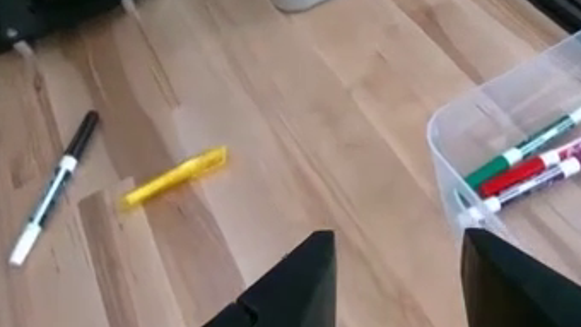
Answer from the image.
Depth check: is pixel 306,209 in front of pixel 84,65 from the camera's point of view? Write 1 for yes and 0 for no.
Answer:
1
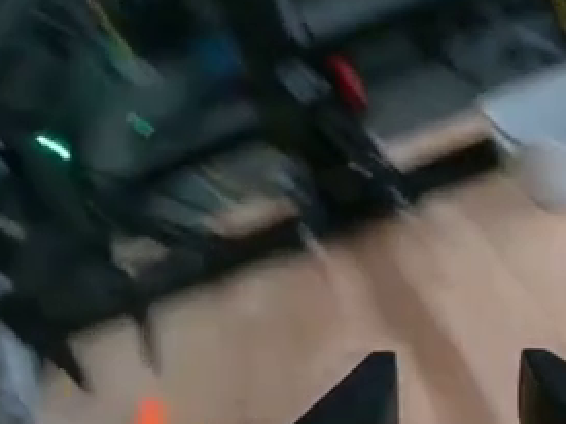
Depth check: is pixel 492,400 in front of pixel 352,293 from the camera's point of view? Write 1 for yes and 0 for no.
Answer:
1
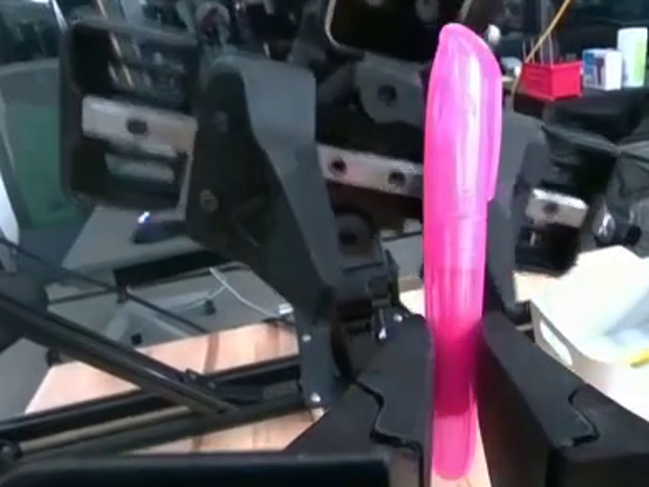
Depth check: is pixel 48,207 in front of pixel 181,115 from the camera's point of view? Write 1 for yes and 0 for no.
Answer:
0
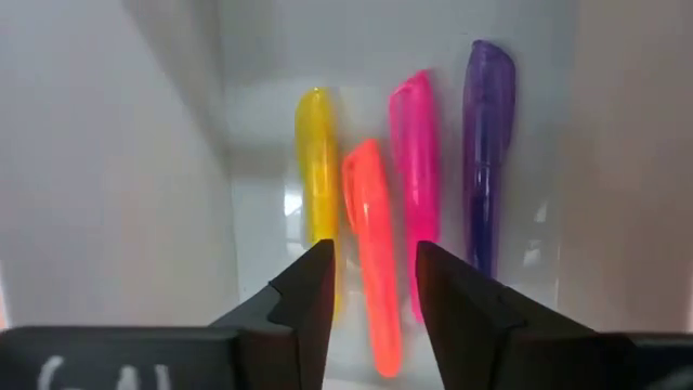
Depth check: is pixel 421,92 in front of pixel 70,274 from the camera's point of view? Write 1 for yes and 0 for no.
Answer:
0
